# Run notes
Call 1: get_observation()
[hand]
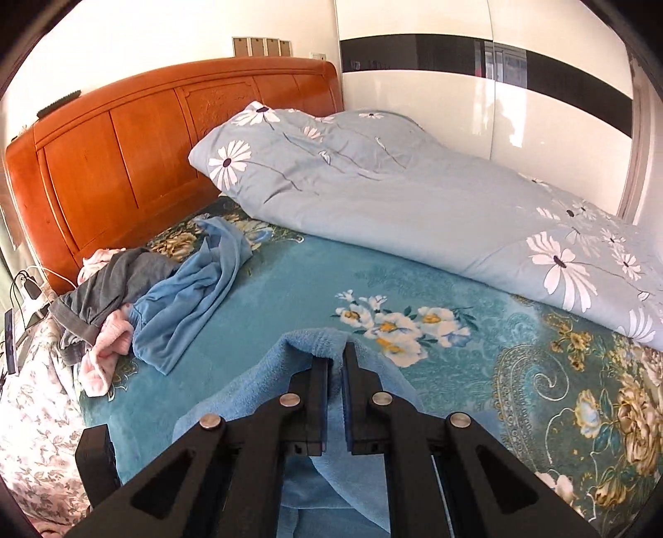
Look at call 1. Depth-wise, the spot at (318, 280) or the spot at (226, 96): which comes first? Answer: the spot at (318, 280)
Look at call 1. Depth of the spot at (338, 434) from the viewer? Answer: 11.8 cm
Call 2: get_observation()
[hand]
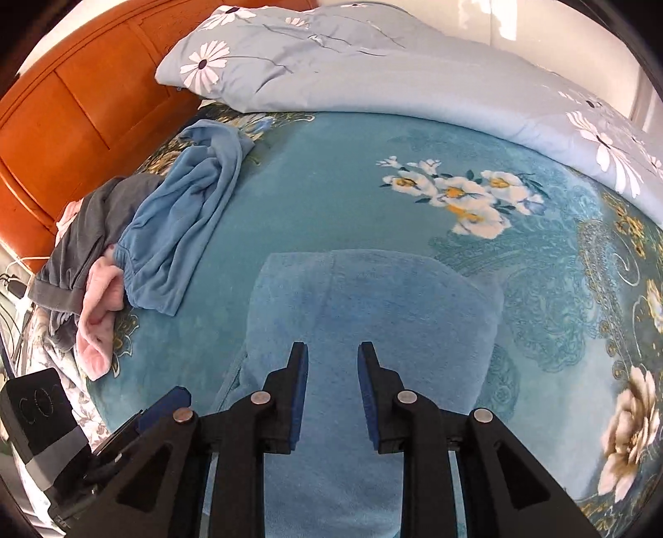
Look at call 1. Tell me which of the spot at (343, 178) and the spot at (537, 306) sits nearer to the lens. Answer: the spot at (537, 306)
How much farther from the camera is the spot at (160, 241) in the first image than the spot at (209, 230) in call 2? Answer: 39.1 cm
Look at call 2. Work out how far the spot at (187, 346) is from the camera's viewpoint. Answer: 24.5 cm
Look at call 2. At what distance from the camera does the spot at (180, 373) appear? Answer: 23.0 cm
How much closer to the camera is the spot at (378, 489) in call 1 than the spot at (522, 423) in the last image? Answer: 2.9 cm
